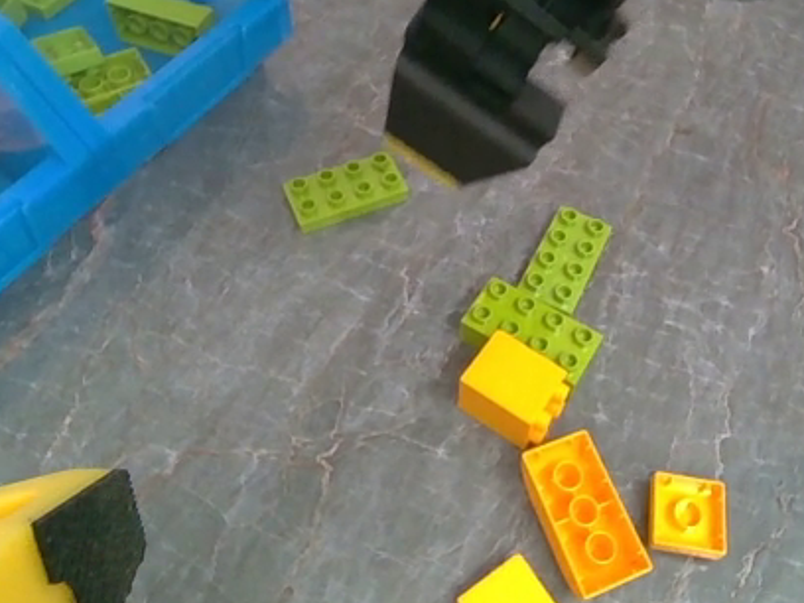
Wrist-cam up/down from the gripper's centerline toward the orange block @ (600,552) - Down
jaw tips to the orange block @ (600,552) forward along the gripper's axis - 162 mm
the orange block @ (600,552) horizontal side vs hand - Right
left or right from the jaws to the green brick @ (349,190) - Left
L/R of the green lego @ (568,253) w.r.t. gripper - Right
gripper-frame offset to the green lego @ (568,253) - Right by 29 mm; down by 127 mm; forward by 303 mm
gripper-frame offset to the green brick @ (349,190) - Left by 93 mm; down by 102 mm; forward by 328 mm
